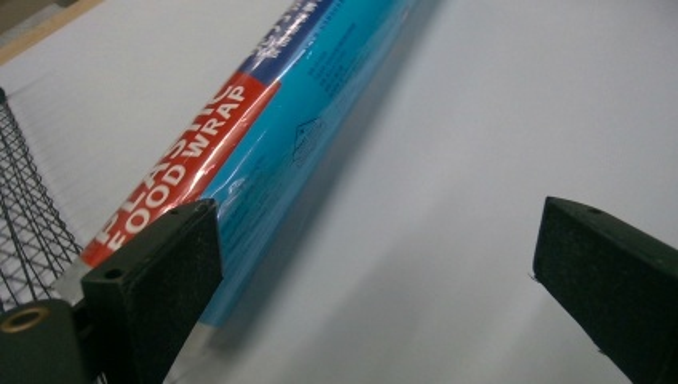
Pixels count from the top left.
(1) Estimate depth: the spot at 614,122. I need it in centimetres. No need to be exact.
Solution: 17 cm
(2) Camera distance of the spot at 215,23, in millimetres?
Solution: 280 mm
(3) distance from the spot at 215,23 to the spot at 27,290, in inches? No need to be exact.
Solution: 9 in
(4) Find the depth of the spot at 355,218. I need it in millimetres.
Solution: 171 mm
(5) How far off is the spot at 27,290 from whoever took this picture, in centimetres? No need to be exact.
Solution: 19 cm
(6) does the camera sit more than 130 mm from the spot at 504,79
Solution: yes
